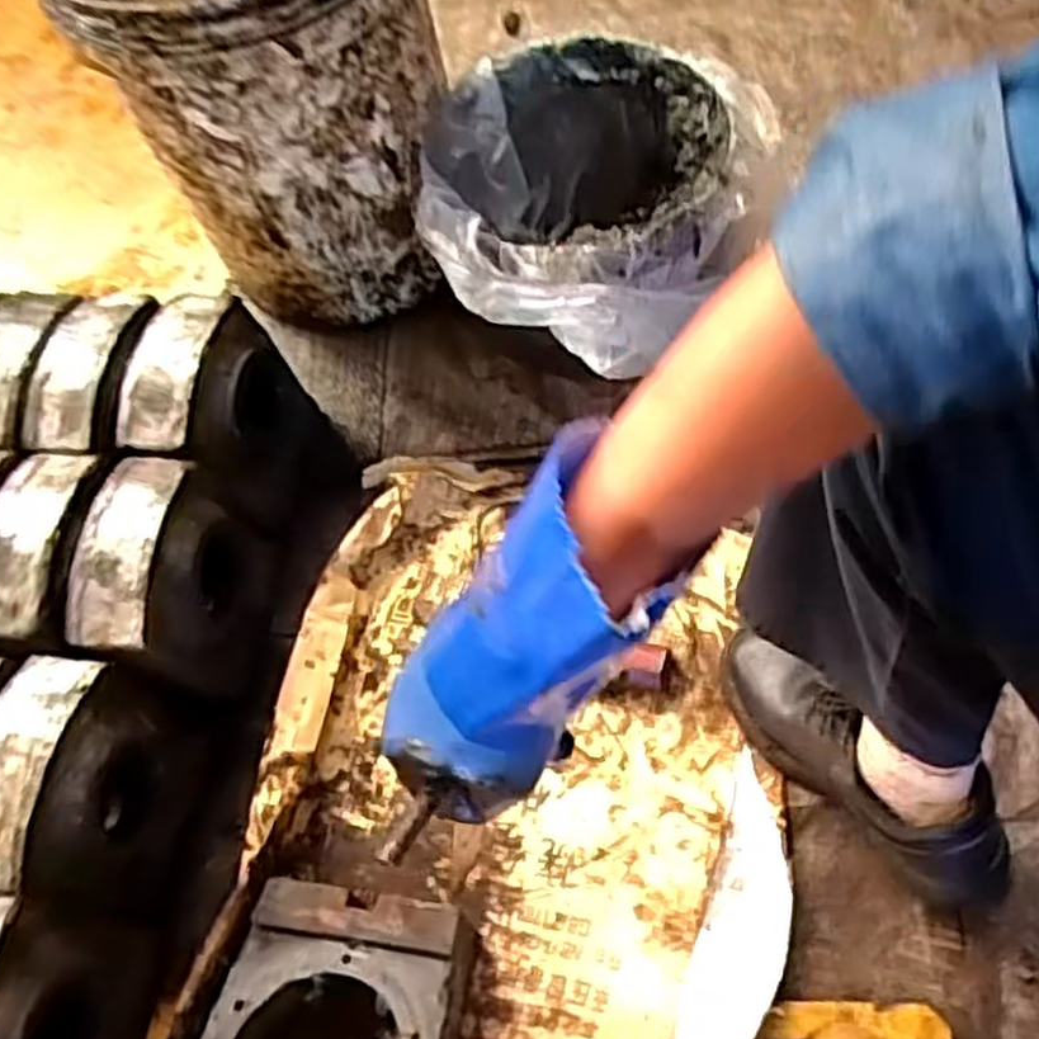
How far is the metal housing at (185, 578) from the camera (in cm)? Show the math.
Opposite edges: (77, 536), (272, 610)
True size: about 17.1 cm
Size in the image = sqrt((272 - 77)^2 + (610 - 536)^2) = 209 px
Focal length: about 940 px
Distance from the camera = focal length * true size / size in the image = 940 * 17.1 / 209 = 76.9 cm
